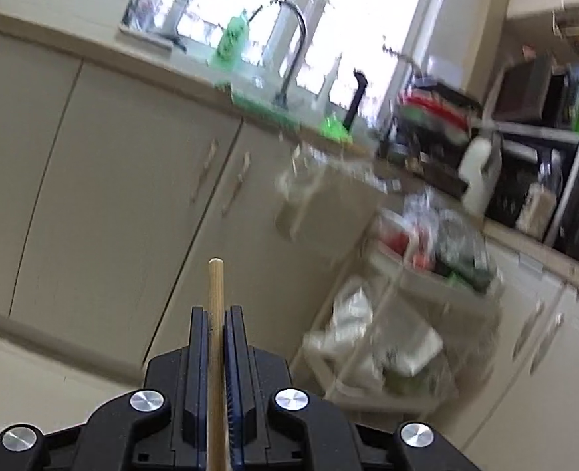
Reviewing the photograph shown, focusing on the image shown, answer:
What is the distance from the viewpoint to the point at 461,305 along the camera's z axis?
82.7cm

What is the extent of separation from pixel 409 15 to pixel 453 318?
1.314m

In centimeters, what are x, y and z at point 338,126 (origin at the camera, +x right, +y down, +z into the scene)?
(14.3, -29.7, 110.7)

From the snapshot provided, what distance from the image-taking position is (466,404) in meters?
0.937

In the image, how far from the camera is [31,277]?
2.769 feet

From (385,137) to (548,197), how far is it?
2.171 feet

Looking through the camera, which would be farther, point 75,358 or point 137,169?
point 75,358

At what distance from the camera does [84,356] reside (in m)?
0.944

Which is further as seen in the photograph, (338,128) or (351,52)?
(351,52)

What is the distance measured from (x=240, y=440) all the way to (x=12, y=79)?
3.057 ft

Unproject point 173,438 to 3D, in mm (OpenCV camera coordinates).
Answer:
(-21, 40, 71)

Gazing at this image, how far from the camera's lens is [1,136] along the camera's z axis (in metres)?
0.724

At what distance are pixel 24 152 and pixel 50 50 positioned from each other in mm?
238

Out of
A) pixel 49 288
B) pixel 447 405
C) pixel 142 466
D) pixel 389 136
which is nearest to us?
pixel 142 466

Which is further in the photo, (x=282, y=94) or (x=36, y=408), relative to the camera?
(x=282, y=94)

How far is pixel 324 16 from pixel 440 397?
140.1 centimetres

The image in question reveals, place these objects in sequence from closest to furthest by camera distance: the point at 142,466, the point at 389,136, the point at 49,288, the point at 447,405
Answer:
the point at 142,466
the point at 49,288
the point at 447,405
the point at 389,136

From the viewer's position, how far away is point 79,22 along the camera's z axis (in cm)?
114.0

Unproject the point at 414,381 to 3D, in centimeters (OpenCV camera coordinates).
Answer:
(29.4, 32.7, 86.2)

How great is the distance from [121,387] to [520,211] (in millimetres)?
1317

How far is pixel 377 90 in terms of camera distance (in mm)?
1624

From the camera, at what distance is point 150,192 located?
85.4 centimetres

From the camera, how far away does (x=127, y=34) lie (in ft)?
3.959
